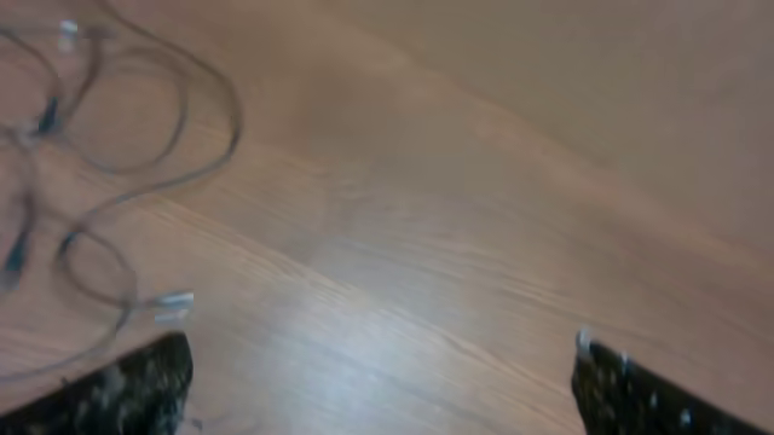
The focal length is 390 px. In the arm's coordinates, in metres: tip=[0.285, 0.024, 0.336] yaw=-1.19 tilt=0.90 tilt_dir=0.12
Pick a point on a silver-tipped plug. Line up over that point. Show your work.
Silver-tipped plug: at (169, 303)
Going straight down, the gripper lands at: (280, 378)
Offset right in the image: about -0.116 m
Offset up in the image: about 0.068 m
Image right, in the arm's axes = (cos(yaw), sin(yaw)) = (cos(-1.19), sin(-1.19)) = (0.372, -0.928)
Image up, in the arm's axes = (-sin(yaw), cos(yaw)) = (0.928, 0.372)
Move = offset right * image right + offset up * image up = -0.116 * (0.372, -0.928) + 0.068 * (0.928, 0.372) = (0.020, 0.133) m
Target = tip + move = (0.285, 0.024) + (0.020, 0.133) = (0.305, 0.157) m
Length of the move = sqrt(0.020^2 + 0.133^2) = 0.134 m
Lined up before the move (within 0.02 m)? 0.134 >= 0.02, so no
